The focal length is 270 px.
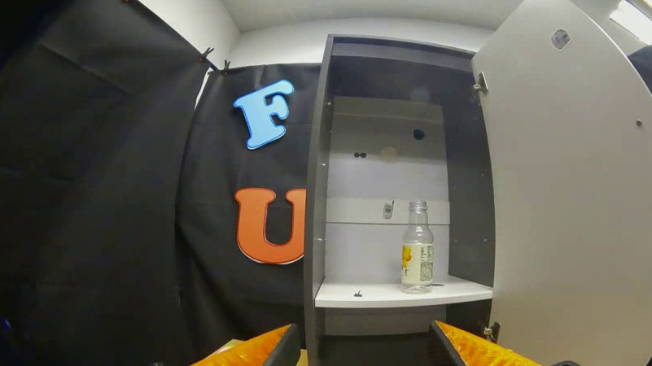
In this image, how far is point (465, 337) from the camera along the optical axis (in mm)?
99

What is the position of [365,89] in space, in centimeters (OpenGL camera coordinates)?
(10.1, 30.6, -69.4)

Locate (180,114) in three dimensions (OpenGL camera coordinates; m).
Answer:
(-0.596, 0.325, -0.905)

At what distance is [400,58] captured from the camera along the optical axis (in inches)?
20.07

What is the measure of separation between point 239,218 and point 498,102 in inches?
33.75

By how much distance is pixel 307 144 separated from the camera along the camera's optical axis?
96.0 cm

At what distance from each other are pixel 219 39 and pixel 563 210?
2.204 m

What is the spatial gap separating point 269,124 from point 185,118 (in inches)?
14.33

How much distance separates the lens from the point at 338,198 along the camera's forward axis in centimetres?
68.7

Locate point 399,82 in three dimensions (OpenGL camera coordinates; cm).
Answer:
(18.1, 30.7, -62.5)

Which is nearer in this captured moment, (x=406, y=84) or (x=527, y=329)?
(x=527, y=329)

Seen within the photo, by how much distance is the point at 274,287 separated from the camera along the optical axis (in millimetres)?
799

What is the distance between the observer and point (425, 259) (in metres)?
0.429

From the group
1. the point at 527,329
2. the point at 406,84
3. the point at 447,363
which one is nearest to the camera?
the point at 447,363

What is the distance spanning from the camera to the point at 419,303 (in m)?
0.364

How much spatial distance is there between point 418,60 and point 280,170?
2.033 feet

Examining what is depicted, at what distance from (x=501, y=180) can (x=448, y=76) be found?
33.2 cm

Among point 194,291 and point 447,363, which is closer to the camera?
point 447,363

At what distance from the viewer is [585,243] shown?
17.8 centimetres

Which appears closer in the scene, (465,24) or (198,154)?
(198,154)

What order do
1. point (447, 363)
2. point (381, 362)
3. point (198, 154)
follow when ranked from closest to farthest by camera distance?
point (447, 363)
point (381, 362)
point (198, 154)

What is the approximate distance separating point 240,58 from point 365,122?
60.50 inches

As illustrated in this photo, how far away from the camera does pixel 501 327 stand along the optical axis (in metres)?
0.302
